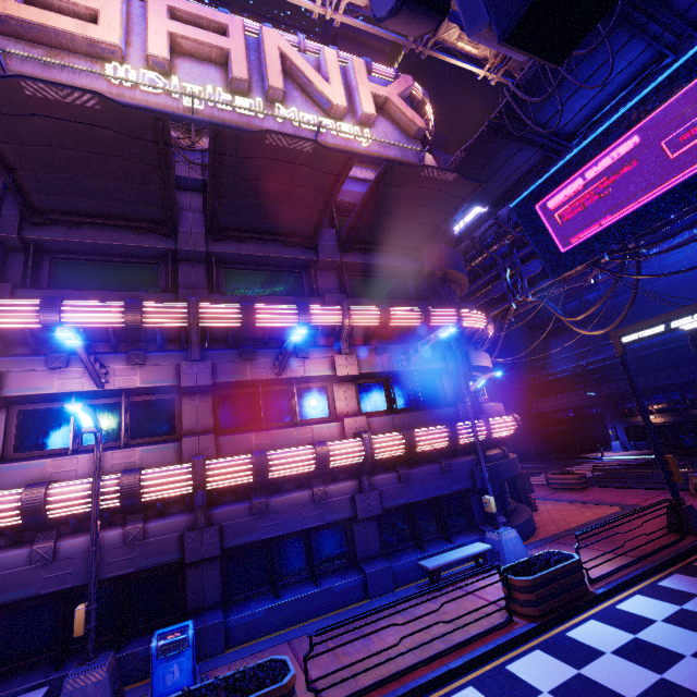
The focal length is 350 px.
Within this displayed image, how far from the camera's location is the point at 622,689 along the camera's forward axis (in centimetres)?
597

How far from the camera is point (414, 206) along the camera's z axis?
512 inches

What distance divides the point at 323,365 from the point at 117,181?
8.22 m

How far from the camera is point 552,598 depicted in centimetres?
838

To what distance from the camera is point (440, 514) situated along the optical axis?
1286 cm

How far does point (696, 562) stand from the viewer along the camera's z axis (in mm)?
10023

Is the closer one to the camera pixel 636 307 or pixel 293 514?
pixel 293 514

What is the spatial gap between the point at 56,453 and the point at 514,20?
40.4 feet

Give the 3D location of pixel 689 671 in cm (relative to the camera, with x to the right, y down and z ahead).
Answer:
(601, 569, 614)

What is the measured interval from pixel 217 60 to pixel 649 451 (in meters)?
42.4

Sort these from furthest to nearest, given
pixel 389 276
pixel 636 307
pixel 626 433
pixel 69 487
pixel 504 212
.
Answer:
pixel 636 307, pixel 626 433, pixel 504 212, pixel 389 276, pixel 69 487

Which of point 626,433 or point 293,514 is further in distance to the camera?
point 626,433

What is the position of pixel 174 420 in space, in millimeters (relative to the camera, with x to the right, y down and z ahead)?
(-5362, 2236, 10758)

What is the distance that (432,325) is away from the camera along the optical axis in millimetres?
14219

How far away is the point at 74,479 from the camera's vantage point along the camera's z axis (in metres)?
8.86

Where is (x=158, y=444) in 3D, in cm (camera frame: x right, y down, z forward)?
(-534, 271, 979)

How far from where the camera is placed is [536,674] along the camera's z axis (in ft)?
21.8

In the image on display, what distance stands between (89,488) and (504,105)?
17.8 meters

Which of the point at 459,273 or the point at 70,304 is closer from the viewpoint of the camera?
the point at 70,304

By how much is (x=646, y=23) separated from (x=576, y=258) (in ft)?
25.9

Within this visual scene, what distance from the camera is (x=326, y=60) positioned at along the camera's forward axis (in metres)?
15.1

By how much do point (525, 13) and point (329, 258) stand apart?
1312 centimetres

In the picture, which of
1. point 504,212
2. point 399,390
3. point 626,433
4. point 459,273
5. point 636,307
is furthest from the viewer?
point 636,307
